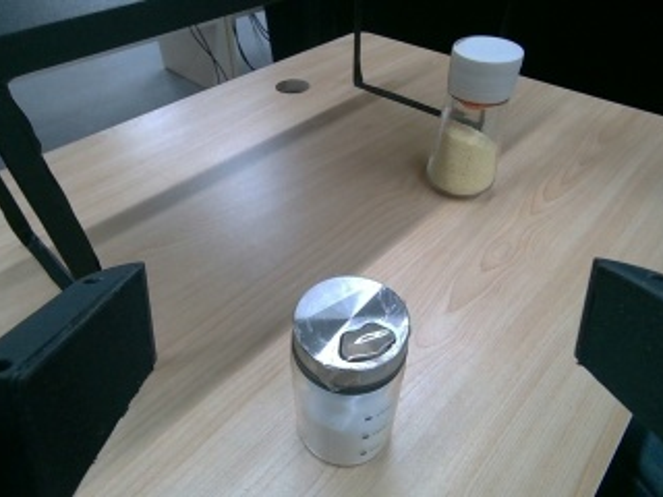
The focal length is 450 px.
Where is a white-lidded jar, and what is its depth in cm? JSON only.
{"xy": [485, 56], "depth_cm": 46.4}
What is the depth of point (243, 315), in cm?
42.8
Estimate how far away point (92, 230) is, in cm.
53.2
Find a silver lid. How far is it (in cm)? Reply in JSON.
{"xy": [351, 315], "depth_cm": 26.7}
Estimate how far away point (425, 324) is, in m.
0.422
